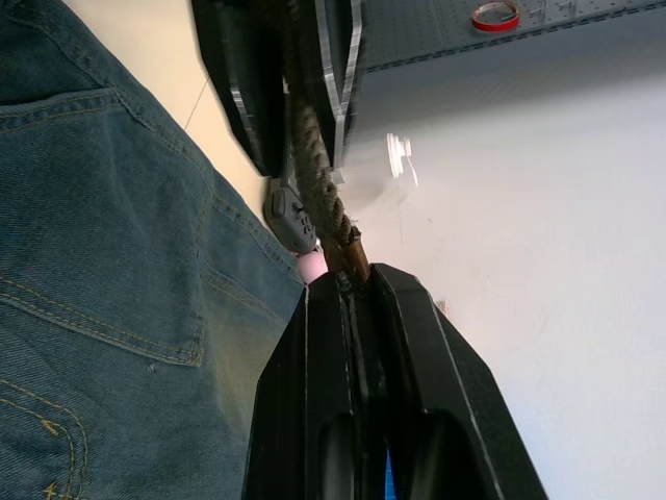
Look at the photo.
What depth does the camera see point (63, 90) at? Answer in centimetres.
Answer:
~20.9 centimetres
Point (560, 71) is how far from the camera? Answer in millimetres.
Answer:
~826 millimetres
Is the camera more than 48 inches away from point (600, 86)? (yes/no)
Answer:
No
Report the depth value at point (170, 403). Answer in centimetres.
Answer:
~23.9 centimetres
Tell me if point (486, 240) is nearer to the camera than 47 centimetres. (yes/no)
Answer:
No
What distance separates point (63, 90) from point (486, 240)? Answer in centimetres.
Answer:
~62.8 centimetres
